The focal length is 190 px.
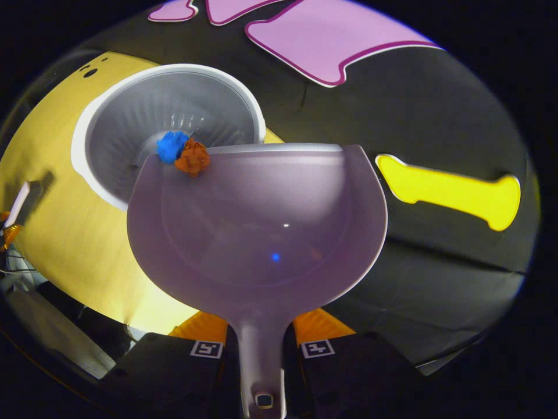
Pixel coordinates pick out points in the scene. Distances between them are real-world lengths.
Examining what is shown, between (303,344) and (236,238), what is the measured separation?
0.116m

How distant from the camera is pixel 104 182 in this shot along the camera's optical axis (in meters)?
0.121

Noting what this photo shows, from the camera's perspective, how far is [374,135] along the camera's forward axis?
228 millimetres

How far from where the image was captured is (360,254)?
0.426ft

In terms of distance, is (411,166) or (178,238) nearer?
(178,238)

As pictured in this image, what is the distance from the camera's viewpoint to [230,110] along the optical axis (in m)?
0.224

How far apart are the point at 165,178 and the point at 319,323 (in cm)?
19.3

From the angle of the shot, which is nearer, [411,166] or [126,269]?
[411,166]

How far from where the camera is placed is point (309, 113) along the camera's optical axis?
0.271 m

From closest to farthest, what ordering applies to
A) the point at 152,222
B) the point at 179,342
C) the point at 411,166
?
the point at 179,342, the point at 152,222, the point at 411,166

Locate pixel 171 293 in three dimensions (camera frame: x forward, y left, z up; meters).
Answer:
(0.096, 0.069, -0.063)

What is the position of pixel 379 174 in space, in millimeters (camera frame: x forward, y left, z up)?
(306, -188, 74)

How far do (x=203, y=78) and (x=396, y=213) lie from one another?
0.476 metres

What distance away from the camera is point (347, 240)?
0.152 metres

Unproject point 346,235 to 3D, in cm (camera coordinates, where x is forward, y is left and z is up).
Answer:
(15.6, -6.0, -2.5)

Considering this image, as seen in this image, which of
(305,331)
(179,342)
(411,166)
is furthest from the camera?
(411,166)

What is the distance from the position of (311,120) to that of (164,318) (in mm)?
594

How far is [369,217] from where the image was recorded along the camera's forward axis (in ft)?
0.462

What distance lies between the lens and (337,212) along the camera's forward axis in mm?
166

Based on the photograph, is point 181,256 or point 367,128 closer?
point 181,256

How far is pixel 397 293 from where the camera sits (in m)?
0.508

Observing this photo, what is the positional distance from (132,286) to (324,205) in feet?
1.454

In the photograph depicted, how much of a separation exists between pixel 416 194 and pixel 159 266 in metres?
0.374
